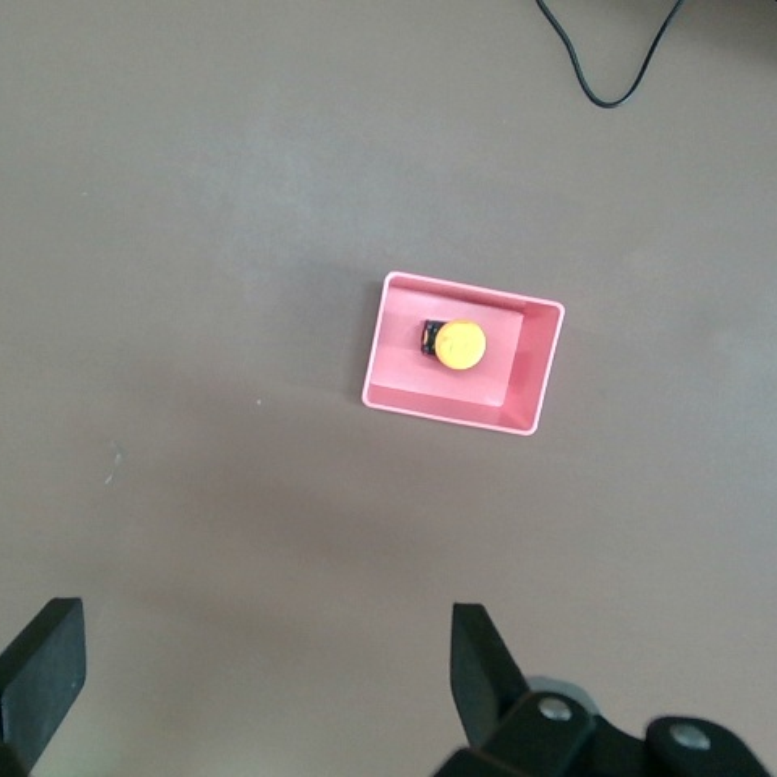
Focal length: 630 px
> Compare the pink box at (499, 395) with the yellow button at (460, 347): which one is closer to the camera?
I'd say the yellow button.
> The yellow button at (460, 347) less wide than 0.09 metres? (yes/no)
yes
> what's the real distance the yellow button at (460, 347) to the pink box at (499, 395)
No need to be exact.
approx 5 inches
